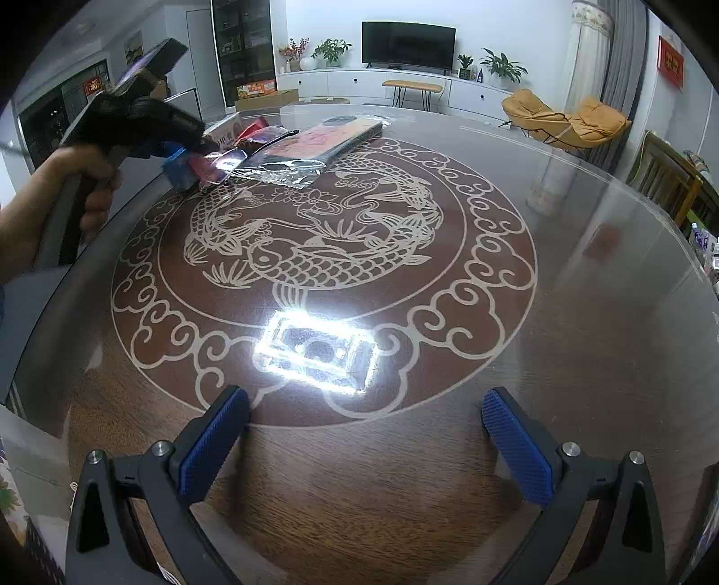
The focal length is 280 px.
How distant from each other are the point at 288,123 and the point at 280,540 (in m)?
0.483

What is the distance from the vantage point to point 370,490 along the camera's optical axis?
0.316ft

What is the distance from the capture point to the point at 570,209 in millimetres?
224

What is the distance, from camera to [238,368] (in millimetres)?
128

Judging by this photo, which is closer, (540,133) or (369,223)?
(369,223)

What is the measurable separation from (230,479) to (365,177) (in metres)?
0.248

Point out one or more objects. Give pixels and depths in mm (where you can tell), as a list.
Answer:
- flat orange pack (332,135): 270 mm
- silver foil bag (283,173): 231 mm
- round glass-topped table (539,360)
- blue box (179,168): 214 mm

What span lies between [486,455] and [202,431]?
4.52 inches

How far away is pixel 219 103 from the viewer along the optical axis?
238.5cm

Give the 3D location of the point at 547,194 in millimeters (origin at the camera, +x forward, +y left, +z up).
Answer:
(238, -204, 127)

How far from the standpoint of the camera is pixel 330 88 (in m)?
2.102

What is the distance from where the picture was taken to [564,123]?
1.007 m

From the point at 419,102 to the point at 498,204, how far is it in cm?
248.9

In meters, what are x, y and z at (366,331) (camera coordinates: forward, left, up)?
(0.141, -0.002, -0.011)

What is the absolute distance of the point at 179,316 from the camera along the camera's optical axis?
5.78 inches

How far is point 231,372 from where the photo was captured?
0.415ft

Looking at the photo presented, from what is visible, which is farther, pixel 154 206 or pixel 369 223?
pixel 154 206
